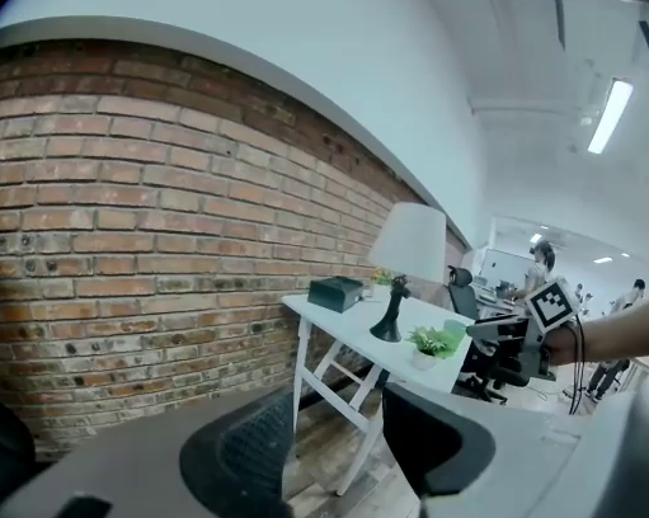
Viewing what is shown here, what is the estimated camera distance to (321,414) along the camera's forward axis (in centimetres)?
94.3

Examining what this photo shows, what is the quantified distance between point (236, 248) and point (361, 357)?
115.7 cm

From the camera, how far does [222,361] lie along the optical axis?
0.623 meters

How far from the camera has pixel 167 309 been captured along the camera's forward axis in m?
0.487

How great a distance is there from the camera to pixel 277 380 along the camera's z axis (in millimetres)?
810

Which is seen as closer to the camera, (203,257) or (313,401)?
(203,257)

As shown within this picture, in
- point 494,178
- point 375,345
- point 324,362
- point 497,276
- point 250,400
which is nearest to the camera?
point 250,400

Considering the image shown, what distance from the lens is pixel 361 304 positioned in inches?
31.06

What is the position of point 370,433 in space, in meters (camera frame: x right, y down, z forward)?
(0.123, 0.491, 0.404)

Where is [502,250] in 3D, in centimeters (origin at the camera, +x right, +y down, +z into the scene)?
(405.1, -32.9, 344.4)

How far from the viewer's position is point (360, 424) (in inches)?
17.29

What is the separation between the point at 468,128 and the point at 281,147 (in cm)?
206.6

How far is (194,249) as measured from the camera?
0.524m

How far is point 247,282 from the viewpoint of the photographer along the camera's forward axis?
0.649 metres

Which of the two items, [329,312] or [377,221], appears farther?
[377,221]

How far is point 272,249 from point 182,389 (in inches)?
24.32

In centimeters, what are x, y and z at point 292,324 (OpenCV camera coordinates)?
(-14.3, 28.5, 81.3)

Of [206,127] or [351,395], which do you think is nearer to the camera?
[206,127]

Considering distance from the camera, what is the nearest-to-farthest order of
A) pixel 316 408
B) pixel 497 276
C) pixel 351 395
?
pixel 316 408 < pixel 351 395 < pixel 497 276

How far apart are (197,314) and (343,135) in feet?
2.926

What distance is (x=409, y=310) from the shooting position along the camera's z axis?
82.3 cm

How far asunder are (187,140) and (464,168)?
7.087 ft

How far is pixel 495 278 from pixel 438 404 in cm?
510.9
